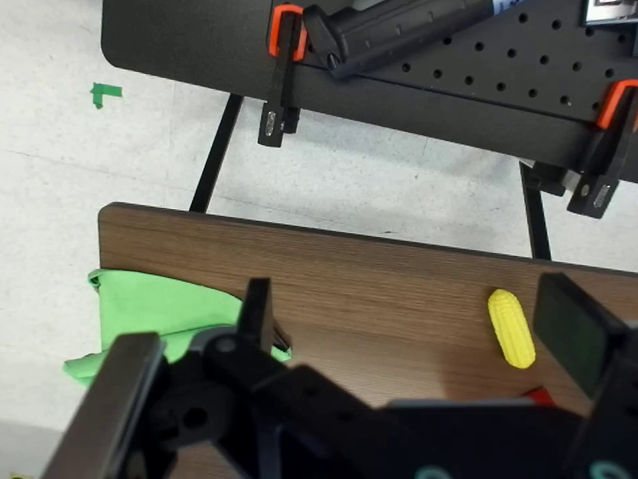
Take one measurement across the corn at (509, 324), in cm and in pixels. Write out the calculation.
Real size ≈ 9.1 cm
Edge pixels: (496, 288), (526, 368)
Size in pixels = √((526 - 496)² + (368 - 288)²) = 85 px
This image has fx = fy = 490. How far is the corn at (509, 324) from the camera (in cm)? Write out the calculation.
Depth = focal length · real size / size in pixels = 490 · 9.1 / 85 = 52.5 cm
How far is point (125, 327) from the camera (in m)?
0.573
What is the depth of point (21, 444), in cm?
178.3
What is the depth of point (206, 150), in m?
1.297
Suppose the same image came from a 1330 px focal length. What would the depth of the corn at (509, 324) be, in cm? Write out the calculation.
Depth = focal length · real size / size in pixels = 1330 · 9.1 / 85 = 142.4 cm
